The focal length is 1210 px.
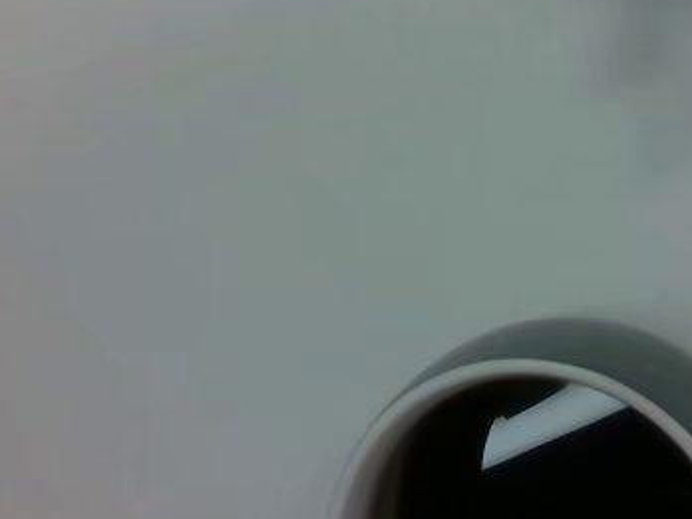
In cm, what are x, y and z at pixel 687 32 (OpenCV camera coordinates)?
(8.6, -5.7, 30.3)

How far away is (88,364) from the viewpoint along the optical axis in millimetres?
355

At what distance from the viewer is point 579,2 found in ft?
1.024

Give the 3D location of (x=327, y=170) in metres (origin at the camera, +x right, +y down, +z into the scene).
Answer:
(-0.005, -0.025, 0.333)

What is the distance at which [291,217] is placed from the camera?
336mm

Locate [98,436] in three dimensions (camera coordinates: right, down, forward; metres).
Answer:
(-0.071, 0.051, 0.353)

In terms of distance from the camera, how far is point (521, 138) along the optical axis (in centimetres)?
31.6

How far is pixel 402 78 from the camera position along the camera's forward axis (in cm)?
32.7

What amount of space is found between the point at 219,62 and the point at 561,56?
3.85 inches

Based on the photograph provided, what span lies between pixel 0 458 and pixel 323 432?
102 mm

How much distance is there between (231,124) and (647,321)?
0.127 metres

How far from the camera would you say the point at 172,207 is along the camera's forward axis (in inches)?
13.71

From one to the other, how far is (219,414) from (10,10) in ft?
0.457

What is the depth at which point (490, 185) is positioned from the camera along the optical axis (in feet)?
1.042

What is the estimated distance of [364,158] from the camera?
0.329 metres

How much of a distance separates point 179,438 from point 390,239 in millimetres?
83

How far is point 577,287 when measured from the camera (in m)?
0.310

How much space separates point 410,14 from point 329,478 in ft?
0.419
